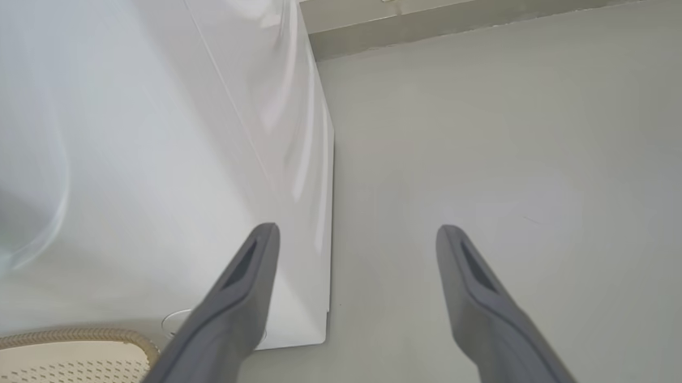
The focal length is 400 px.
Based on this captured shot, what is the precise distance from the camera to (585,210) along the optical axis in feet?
1.801

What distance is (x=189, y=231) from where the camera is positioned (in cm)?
32.5

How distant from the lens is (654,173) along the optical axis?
567mm

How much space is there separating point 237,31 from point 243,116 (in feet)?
0.249

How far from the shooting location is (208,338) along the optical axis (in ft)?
0.237

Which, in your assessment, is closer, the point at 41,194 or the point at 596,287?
the point at 41,194

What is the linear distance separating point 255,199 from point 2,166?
0.196 m

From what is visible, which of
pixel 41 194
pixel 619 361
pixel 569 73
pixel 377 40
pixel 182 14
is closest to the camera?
pixel 182 14

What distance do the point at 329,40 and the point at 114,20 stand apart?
90.4 cm

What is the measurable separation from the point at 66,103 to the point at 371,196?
18.90 inches

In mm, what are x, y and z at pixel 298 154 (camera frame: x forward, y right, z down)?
(479, -51, -44)

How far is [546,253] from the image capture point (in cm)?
51.5

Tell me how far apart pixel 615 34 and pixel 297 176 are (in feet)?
2.718

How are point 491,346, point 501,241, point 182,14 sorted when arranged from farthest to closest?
1. point 501,241
2. point 182,14
3. point 491,346

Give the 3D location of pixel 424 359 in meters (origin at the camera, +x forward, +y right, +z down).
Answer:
(0.455, 0.098, 0.197)

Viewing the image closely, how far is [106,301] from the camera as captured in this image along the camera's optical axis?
0.396 metres

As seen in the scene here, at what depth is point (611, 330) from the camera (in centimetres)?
42.8

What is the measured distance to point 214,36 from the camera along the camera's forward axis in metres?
0.289

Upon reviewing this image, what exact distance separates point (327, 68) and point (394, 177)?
1.582 feet

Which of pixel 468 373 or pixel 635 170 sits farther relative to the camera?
pixel 635 170

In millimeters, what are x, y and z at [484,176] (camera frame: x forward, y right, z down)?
(639, 233, -23)

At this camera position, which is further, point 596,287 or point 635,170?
point 635,170

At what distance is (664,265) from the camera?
0.466 meters
